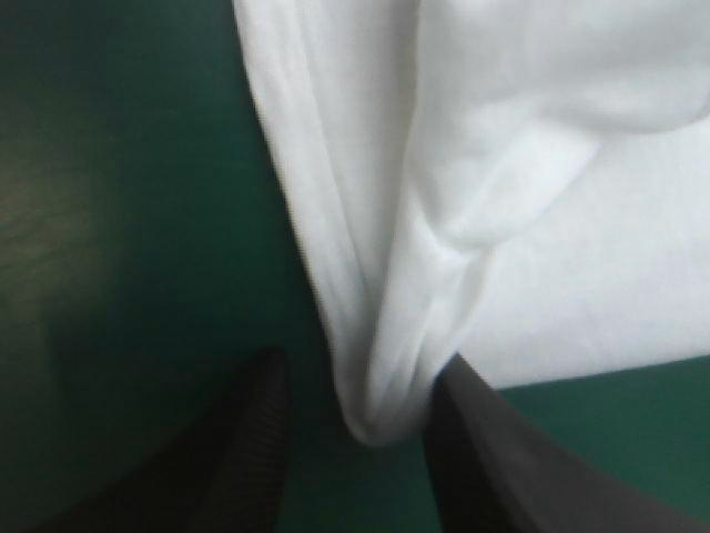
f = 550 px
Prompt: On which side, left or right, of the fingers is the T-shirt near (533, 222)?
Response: right

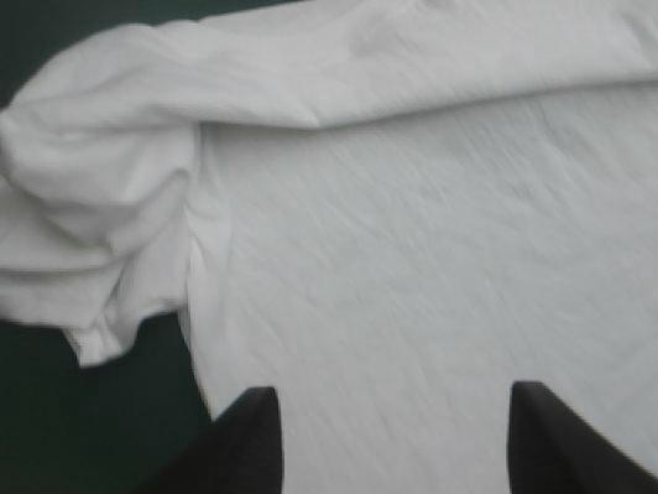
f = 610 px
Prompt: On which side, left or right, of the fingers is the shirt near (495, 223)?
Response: right

